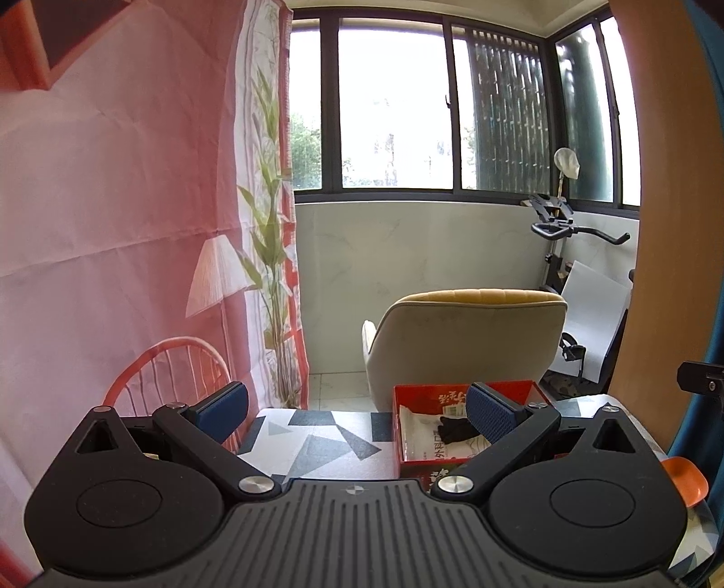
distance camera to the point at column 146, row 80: 0.33 meters
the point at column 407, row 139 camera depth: 1.86 meters
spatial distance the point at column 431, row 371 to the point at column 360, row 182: 1.50 meters
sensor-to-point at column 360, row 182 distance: 1.93 meters
